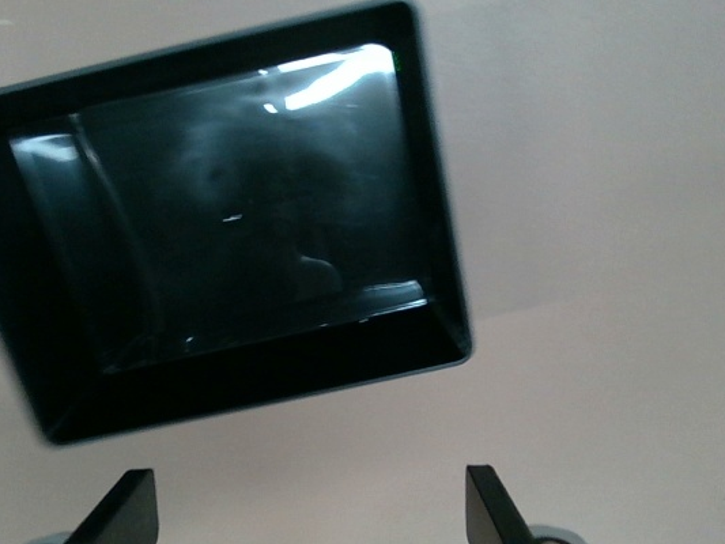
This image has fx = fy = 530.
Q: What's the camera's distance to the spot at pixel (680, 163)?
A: 44.8 cm
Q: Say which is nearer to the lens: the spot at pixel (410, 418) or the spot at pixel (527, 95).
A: The spot at pixel (527, 95)
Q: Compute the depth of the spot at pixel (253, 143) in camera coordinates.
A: 42.2 cm
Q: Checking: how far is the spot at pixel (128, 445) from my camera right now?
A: 49.0 cm
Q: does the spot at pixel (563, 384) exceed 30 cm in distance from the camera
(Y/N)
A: Y
